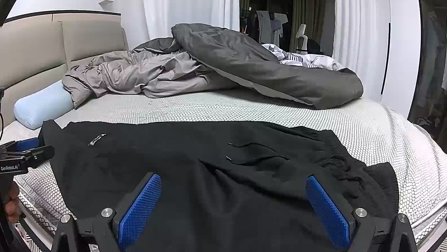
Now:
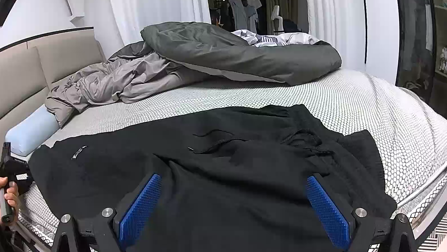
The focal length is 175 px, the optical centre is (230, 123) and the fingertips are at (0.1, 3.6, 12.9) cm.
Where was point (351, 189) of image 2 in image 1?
[373, 211]
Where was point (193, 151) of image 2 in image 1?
[231, 161]
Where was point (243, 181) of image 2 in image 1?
[291, 197]
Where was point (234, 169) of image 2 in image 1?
[282, 184]
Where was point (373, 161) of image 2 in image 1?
[392, 190]
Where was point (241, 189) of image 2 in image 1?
[286, 203]
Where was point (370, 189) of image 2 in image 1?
[388, 213]
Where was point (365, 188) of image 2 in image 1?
[383, 211]
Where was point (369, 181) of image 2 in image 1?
[386, 206]
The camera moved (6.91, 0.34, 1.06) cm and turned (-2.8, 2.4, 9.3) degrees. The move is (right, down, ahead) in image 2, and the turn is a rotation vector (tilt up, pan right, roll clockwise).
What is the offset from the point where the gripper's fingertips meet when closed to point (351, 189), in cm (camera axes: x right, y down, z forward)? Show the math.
Match in image 1: (373, 211)
Lens distortion: too large to triangulate
Estimated depth ≈ 16.3 cm
Right of the camera ≈ 14.8 cm
Down from the camera ≈ 8.0 cm
Offset = (right, down, depth) − fingertips = (14.8, 8.0, 16.3) − (0.1, 3.6, 12.9) = (14.7, 4.4, 3.4) cm
Between the fingers? no
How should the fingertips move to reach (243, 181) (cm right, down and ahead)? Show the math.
Match in image 1: (291, 197)
Lens distortion: too large to triangulate
Estimated depth ≈ 19.3 cm
Right of the camera ≈ 1.5 cm
Down from the camera ≈ 6.7 cm
Offset = (right, down, depth) − fingertips = (1.5, 6.7, 19.3) − (0.1, 3.6, 12.9) = (1.4, 3.1, 6.4) cm
Between the fingers? no
